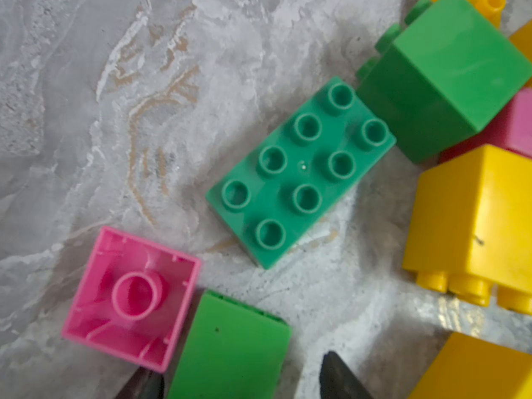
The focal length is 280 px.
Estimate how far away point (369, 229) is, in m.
0.11
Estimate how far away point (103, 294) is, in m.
0.10
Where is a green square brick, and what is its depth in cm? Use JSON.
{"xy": [230, 389], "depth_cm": 8.5}
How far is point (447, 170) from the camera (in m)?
0.10
